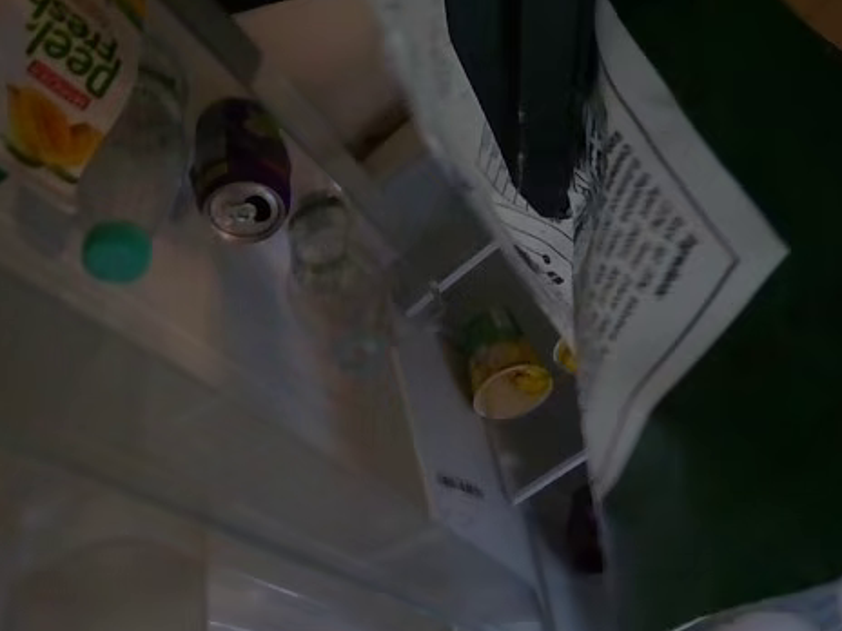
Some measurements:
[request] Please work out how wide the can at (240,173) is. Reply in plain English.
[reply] Roughly 2.5 in.
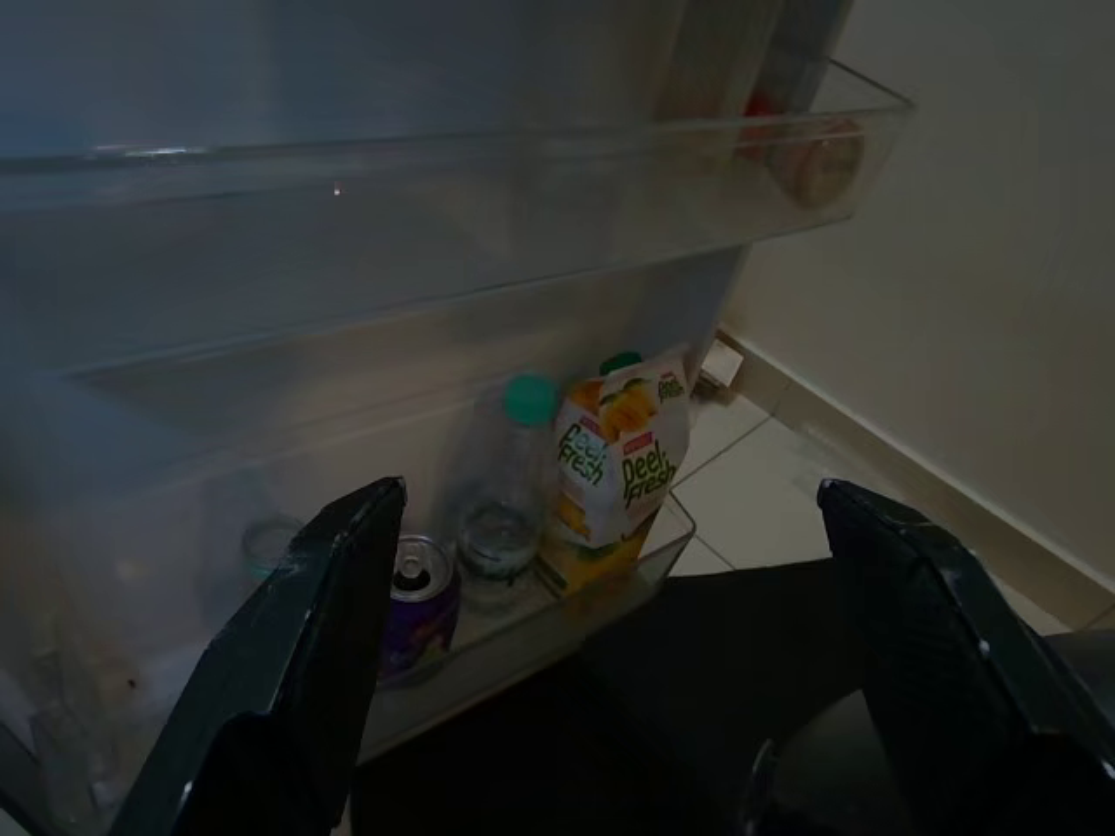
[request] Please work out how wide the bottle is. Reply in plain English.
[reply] Roughly 2.0 in.
